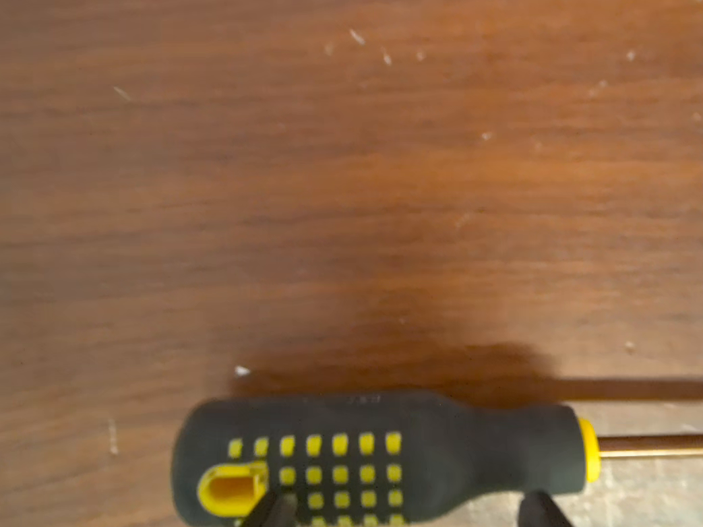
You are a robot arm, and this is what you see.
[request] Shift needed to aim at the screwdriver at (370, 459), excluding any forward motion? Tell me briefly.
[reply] Slide 0.006 m left and 0.010 m up.
